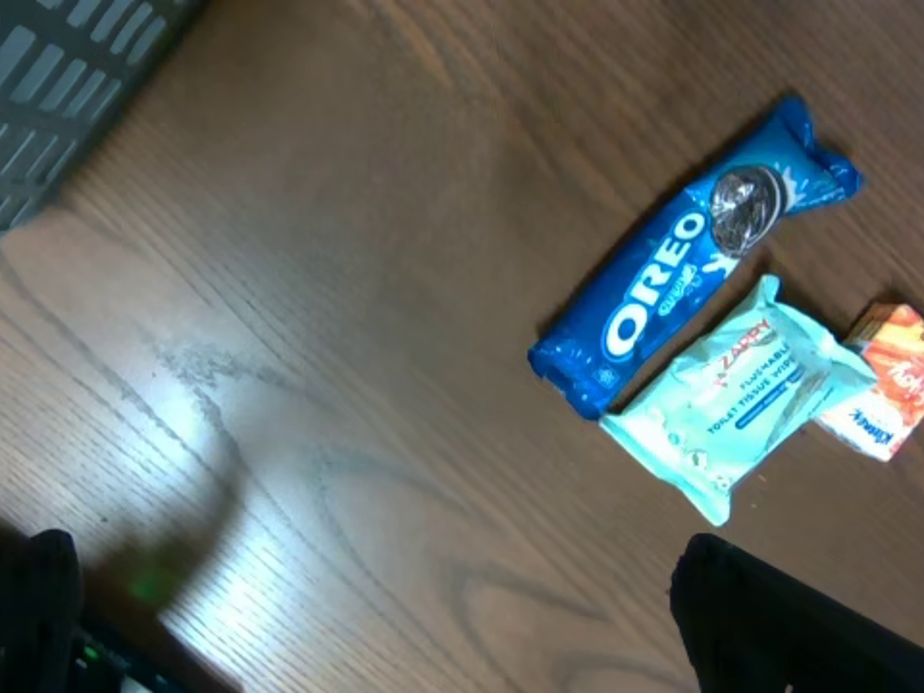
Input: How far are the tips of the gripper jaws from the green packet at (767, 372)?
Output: It measures 30.7 centimeters.
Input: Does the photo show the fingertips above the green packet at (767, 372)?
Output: No.
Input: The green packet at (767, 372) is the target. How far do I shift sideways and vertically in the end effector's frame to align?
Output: Move 20.5 centimeters right and 8.1 centimeters down.
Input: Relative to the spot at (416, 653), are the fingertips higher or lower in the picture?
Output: In the picture, the fingertips appear higher than the spot at (416, 653).
